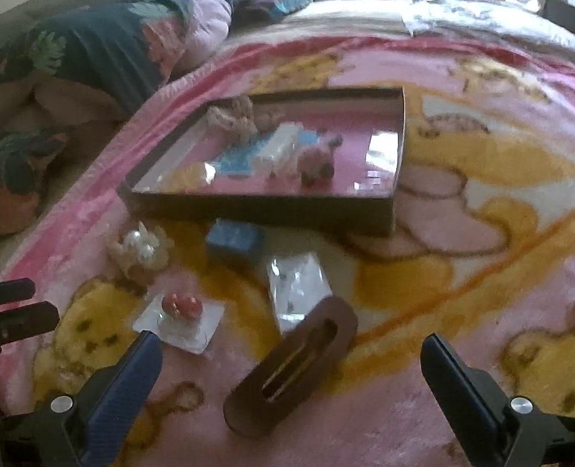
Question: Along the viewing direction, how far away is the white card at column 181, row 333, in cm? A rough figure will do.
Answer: Depth: 21 centimeters.

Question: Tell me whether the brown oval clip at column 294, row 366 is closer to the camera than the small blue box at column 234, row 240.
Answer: yes

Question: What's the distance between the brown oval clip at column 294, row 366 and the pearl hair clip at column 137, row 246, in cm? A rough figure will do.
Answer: Straight line: 18 centimeters.

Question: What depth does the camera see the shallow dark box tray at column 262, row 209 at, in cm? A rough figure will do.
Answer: It's about 27 centimeters away.

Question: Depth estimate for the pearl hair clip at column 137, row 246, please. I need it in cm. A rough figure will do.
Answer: The depth is 27 centimeters.

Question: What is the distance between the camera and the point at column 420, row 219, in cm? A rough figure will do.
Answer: 26 centimeters, roughly.

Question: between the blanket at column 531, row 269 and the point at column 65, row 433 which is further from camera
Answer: The blanket at column 531, row 269 is the farther one.

